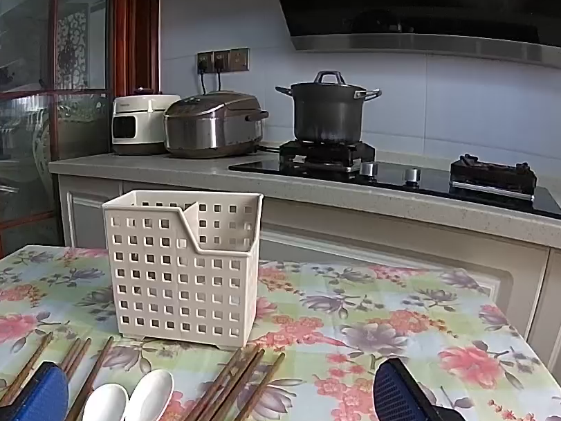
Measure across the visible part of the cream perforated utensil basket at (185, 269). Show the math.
Real size ≈ 16.3 cm
Edges: (178, 340), (182, 191)
Size in the image = sqrt((182 - 178)^2 + (340 - 191)^2) = 149 px
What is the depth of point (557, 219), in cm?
61.1
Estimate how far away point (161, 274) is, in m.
0.418
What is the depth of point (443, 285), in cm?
59.0
